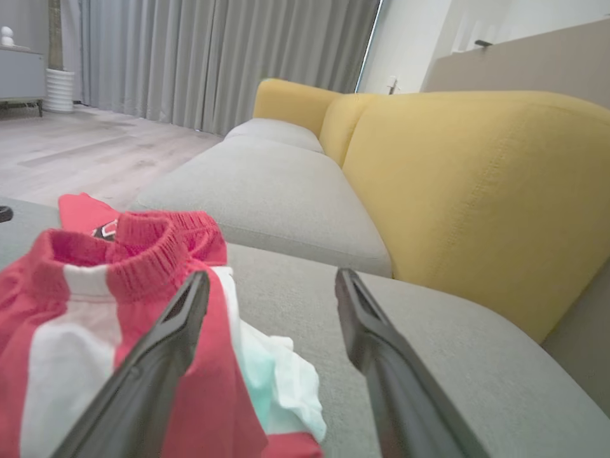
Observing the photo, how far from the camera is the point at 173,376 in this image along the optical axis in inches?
2.89

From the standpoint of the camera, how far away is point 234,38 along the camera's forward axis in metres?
3.259

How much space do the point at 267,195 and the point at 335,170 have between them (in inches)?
22.99

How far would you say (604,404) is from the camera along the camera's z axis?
55.0cm

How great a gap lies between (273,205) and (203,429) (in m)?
0.573

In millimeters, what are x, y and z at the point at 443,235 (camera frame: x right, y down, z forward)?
(249, 12, 598)

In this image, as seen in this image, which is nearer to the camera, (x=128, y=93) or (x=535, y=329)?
(x=535, y=329)

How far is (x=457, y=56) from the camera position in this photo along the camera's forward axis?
1.456 metres

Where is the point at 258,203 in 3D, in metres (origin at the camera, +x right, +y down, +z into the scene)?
(-0.099, -0.053, 0.660)

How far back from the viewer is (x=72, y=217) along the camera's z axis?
356 mm

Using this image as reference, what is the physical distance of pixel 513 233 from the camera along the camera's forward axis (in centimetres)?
55.8

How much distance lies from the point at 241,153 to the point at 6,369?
993 mm

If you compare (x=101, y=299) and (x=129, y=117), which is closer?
(x=101, y=299)

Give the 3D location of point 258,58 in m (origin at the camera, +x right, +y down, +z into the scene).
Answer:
(-0.485, -1.766, 3.340)

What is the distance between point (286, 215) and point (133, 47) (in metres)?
3.617

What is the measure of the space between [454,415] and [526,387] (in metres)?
0.343

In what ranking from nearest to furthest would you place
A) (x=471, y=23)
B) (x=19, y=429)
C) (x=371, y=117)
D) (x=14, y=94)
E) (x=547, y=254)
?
(x=19, y=429)
(x=547, y=254)
(x=371, y=117)
(x=471, y=23)
(x=14, y=94)

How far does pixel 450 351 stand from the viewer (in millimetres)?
334

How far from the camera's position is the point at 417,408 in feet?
0.200

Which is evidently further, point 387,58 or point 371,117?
point 387,58

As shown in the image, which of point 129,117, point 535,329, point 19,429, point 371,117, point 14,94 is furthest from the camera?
point 129,117

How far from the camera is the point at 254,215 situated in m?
0.621

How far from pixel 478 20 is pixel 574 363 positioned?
1596 mm
